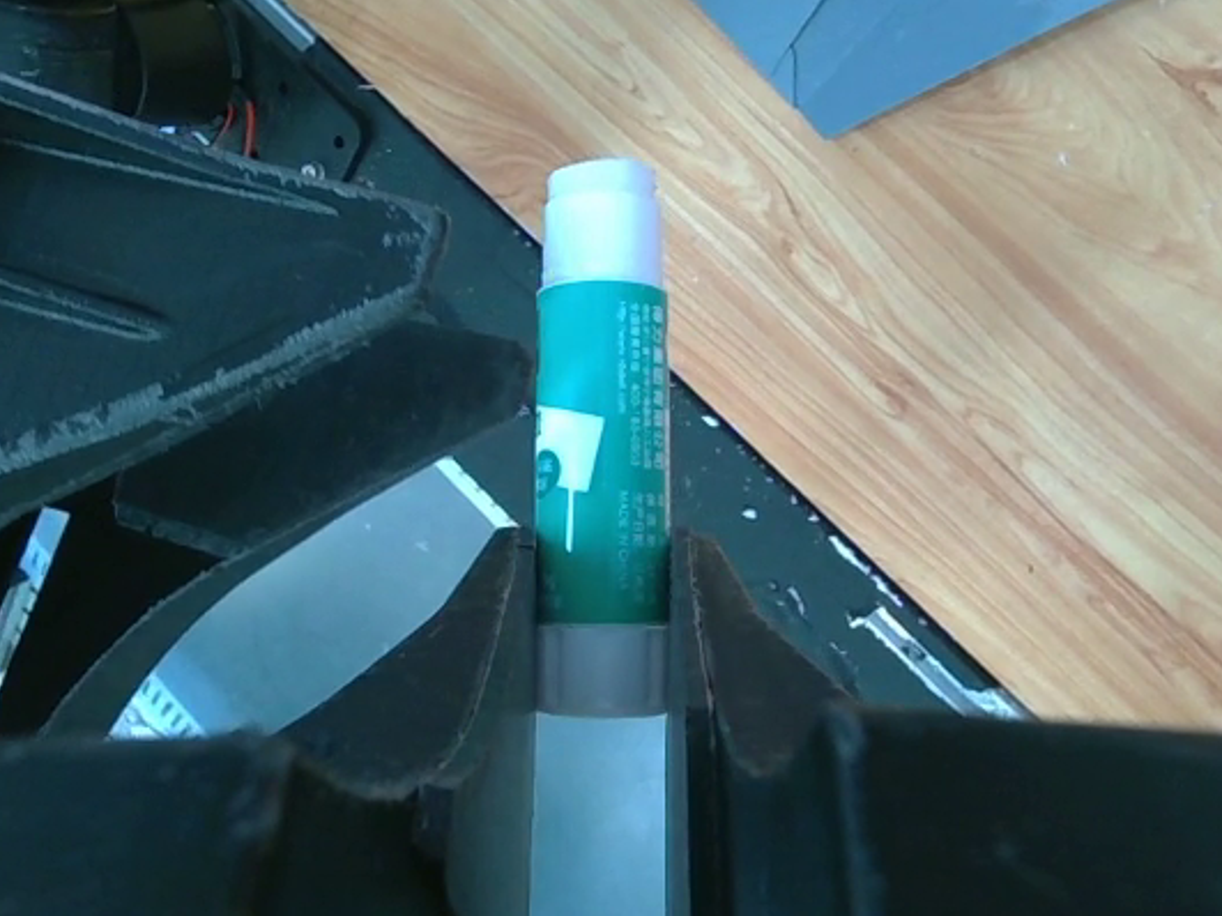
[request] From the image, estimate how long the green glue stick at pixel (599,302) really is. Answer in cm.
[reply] About 7.6 cm
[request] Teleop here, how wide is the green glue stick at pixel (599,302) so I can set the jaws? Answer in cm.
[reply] About 1.8 cm
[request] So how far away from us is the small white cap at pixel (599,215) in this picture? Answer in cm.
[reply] About 14.1 cm
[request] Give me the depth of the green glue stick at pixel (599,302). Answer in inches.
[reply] About 5.4 in
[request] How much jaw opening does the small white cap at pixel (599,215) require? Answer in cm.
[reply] About 1.6 cm
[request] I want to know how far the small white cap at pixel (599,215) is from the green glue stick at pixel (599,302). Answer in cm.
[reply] About 1.3 cm
